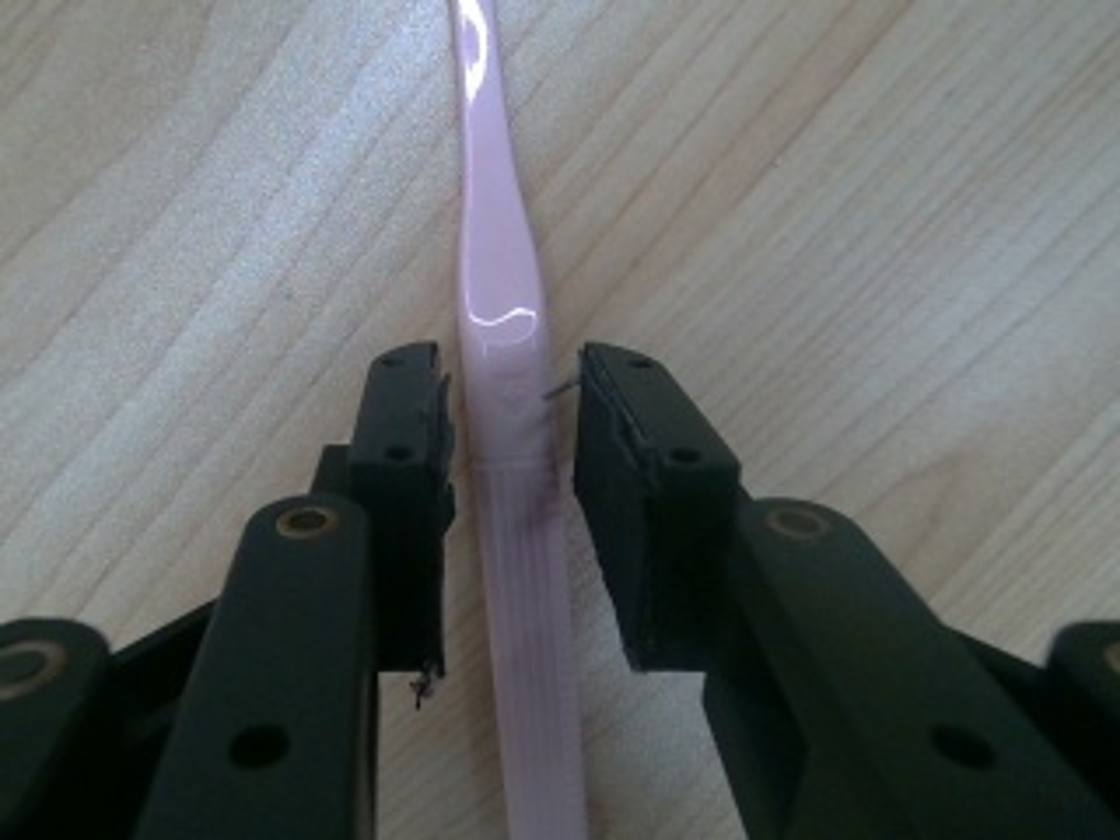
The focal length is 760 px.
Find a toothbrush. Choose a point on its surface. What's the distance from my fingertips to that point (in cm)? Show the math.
Where the fingertips would meet: pixel (530, 433), depth ≈ 11.2 cm
Toothbrush: pixel (502, 288), depth ≈ 11.0 cm
Ahead = object depth - fingertip depth = 11.0 - 11.2 = -0.2 cm
Right of the fingertips ≈ -0.4 cm
Down from the fingertips ≈ -2.1 cm
Total distance = sqrt(ahead^2 + right^2 + down^2) = sqrt((-0.2)^2 + (-0.4)^2 + (-2.1)^2) = 2.1 cm
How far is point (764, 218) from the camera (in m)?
0.113
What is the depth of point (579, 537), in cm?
11.8
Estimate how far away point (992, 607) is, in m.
0.124
